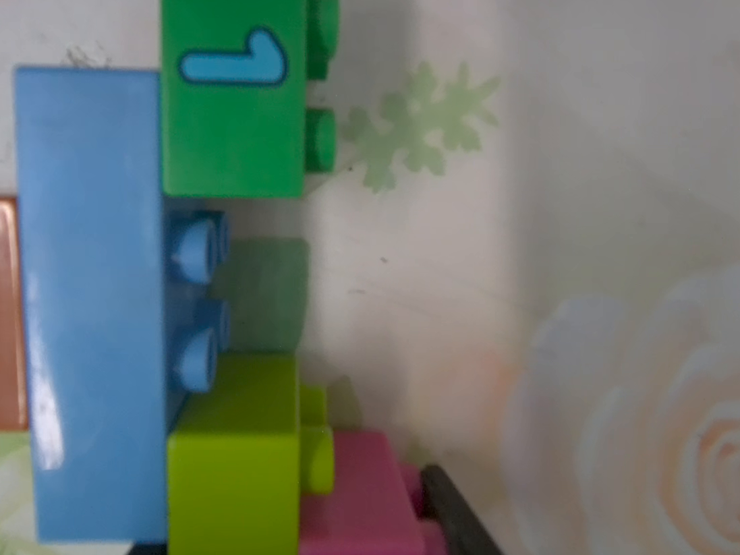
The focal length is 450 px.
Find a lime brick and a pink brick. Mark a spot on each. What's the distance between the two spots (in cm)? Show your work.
Lime brick: pixel (235, 468), depth ≈ 7.0 cm
Pink brick: pixel (363, 524), depth ≈ 7.5 cm
Gap in the image plane ≈ 2.3 cm
Depth gap = 7.5 - 7.0 = 0.5 cm
Total distance = √(gap in the image plane² + depth gap²) = √(2.3² + 0.5²) = 2.4 cm
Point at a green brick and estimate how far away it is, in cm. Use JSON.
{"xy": [235, 61], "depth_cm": 6.6}
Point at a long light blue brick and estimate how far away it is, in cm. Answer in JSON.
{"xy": [95, 294], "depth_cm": 6.6}
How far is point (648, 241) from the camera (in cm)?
10.7
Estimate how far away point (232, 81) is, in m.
0.066
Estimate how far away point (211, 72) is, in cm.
6.6
